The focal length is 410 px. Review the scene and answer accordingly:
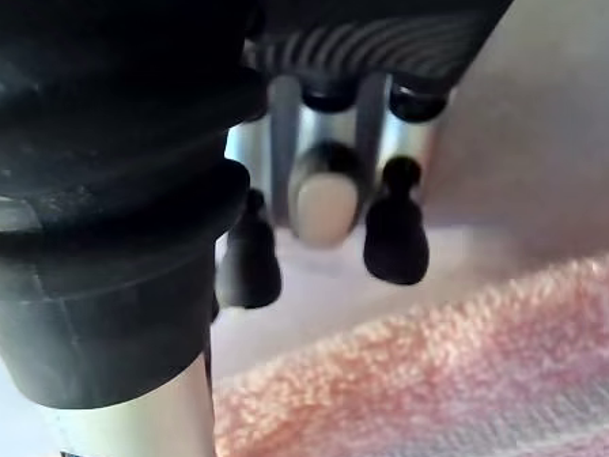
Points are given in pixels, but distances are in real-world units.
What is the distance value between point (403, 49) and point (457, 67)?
0.017m

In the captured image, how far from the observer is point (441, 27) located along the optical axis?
76 millimetres

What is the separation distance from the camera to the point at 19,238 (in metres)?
0.053

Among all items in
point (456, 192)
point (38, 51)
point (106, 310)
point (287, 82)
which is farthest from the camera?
point (456, 192)

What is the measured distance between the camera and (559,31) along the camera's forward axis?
128 mm

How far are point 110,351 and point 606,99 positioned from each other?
0.154 metres

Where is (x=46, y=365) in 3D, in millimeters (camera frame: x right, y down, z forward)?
(-43, 23, 67)

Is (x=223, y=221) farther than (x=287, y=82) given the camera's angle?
No

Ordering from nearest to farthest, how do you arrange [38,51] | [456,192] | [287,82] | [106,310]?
[38,51] → [106,310] → [287,82] → [456,192]

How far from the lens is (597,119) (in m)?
0.132

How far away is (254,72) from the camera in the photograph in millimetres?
60

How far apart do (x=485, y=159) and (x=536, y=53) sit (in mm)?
35

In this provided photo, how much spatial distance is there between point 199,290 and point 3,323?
1.19 inches

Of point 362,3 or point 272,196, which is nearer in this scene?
point 362,3

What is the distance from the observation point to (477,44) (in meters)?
0.083

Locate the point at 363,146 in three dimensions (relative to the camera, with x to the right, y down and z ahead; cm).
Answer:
(1.9, -2.7, 13.3)

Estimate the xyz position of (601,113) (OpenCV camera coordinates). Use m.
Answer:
(0.093, -0.036, 0.131)

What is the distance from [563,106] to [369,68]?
8.3 centimetres

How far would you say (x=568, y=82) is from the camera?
13.1cm

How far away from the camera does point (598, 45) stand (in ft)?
0.417

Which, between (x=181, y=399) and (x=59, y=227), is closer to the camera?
(x=59, y=227)

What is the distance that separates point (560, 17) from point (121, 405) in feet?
0.516

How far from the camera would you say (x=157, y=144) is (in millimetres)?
51
